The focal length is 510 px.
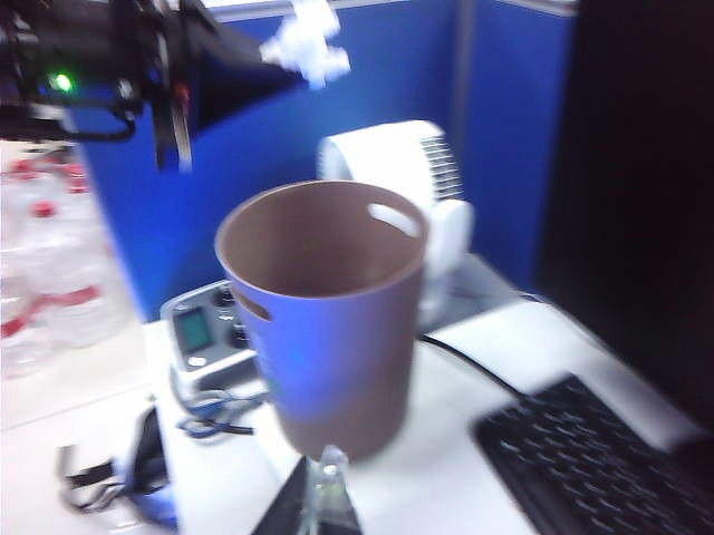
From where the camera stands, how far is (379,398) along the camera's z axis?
20.05 inches

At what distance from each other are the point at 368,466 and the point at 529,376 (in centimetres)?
24.0

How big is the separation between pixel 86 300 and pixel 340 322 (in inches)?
68.35

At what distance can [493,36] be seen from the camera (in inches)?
30.06

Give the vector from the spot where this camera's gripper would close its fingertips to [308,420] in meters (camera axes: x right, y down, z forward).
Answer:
(-0.047, 0.120, 0.420)

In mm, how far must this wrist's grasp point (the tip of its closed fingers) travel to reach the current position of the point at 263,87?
268

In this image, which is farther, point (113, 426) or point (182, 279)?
point (113, 426)

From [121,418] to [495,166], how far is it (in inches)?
57.41

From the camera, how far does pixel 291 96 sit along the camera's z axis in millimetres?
754

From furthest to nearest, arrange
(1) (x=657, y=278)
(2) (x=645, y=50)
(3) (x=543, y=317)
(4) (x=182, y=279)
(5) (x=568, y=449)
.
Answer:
(4) (x=182, y=279), (3) (x=543, y=317), (5) (x=568, y=449), (1) (x=657, y=278), (2) (x=645, y=50)

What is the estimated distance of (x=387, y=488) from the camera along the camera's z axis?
0.544 m

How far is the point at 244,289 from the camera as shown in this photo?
0.429 meters

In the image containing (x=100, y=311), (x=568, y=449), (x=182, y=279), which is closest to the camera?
(x=568, y=449)

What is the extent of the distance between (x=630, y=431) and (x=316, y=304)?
38.3 centimetres

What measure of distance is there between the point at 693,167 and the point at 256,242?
1.298 feet

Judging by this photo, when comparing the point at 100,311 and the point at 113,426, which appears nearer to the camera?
the point at 113,426

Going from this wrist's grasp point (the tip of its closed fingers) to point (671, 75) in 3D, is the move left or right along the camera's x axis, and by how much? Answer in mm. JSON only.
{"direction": "right", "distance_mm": 229}

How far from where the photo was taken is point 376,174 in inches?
26.42

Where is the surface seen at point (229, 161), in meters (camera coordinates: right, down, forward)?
(-0.201, -0.157, 0.761)

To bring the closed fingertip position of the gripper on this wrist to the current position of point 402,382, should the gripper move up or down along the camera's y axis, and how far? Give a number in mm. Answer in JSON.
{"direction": "down", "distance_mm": 84}

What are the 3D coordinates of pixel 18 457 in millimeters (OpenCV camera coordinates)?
(-1061, 590, 1559)

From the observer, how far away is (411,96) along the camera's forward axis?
84.6cm

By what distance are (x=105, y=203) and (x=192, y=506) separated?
41.9 centimetres

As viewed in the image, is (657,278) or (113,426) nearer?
(657,278)

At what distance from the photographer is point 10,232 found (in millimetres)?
1751

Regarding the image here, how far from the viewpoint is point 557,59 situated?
0.663m

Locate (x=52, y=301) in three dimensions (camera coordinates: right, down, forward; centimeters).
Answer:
(-109.7, 12.6, 180.2)
